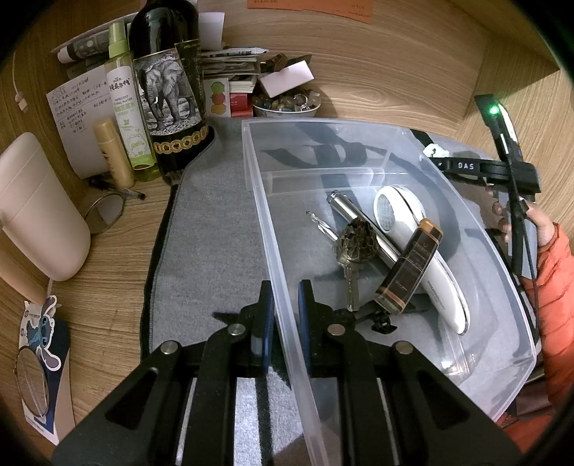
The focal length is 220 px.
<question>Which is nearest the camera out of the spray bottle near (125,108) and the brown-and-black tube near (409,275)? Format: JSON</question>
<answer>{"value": "brown-and-black tube"}</answer>
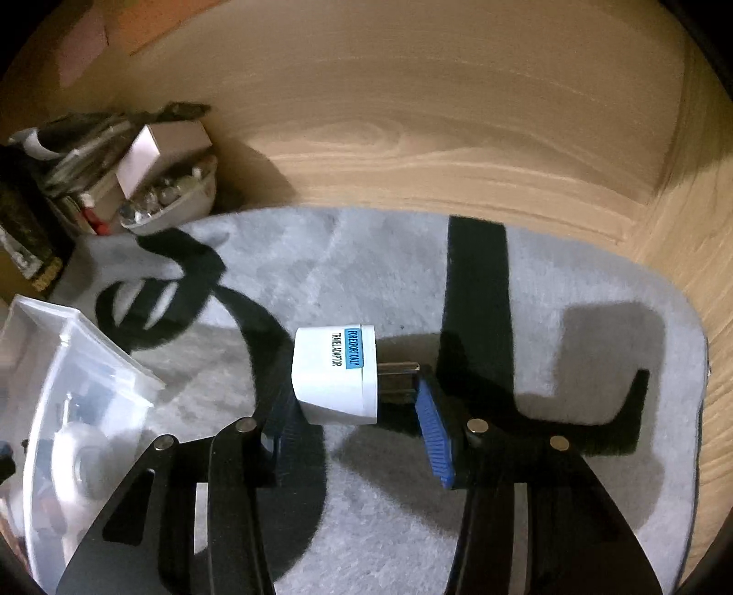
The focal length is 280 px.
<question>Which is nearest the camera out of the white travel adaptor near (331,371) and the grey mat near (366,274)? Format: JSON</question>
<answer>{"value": "white travel adaptor"}</answer>
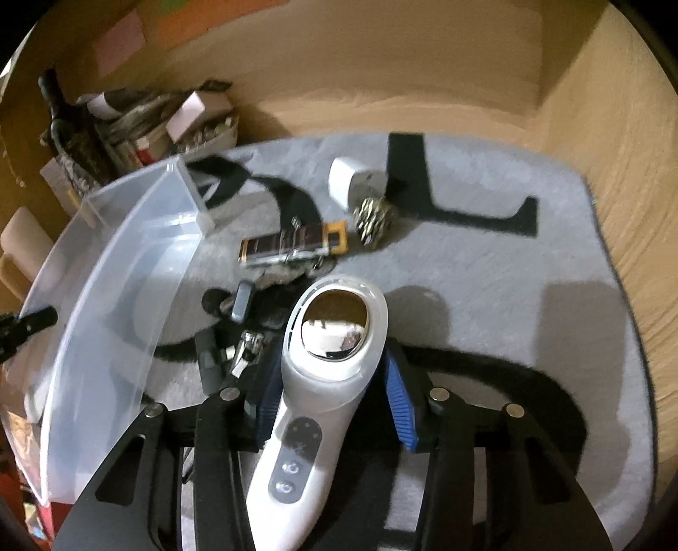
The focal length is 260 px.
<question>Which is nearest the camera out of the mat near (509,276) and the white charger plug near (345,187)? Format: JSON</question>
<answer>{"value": "mat"}</answer>
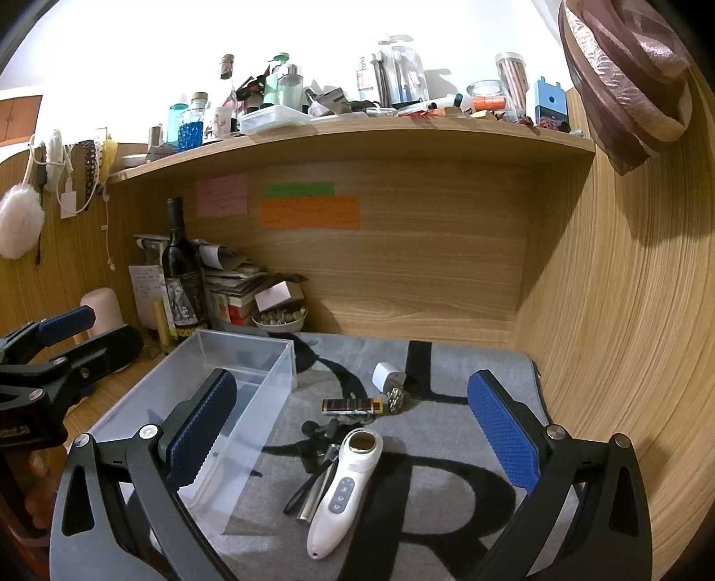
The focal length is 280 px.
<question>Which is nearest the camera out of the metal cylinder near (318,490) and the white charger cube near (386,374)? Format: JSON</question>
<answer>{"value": "metal cylinder"}</answer>
